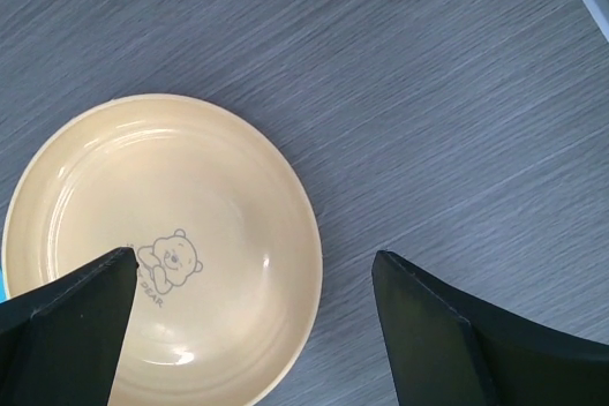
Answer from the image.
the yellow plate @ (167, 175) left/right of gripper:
left
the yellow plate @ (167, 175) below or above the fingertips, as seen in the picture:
above
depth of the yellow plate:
281 millimetres
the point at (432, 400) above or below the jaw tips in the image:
below
